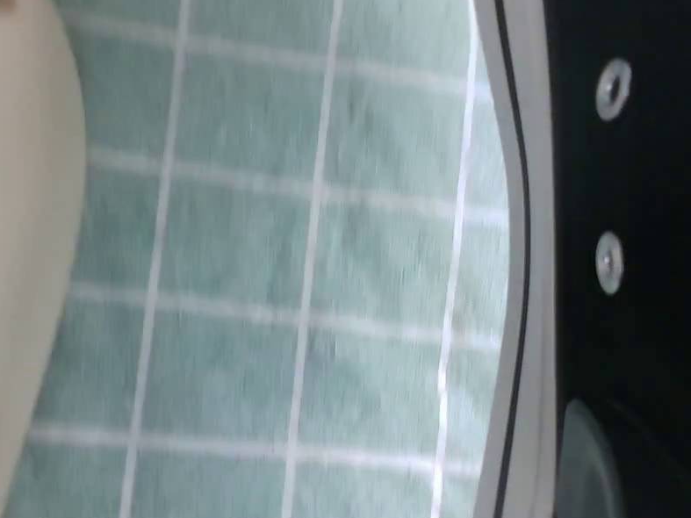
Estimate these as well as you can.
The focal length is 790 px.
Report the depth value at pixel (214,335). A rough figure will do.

Maybe 10 in.

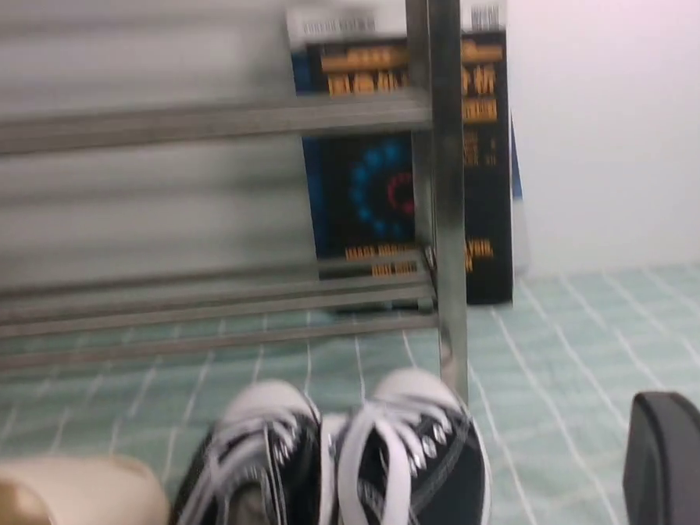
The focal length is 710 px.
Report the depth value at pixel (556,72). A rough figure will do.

Maybe 30 in.

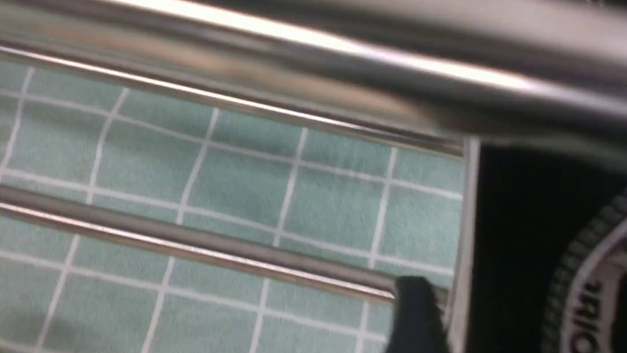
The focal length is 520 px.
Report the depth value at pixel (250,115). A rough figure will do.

Maybe 10 in.

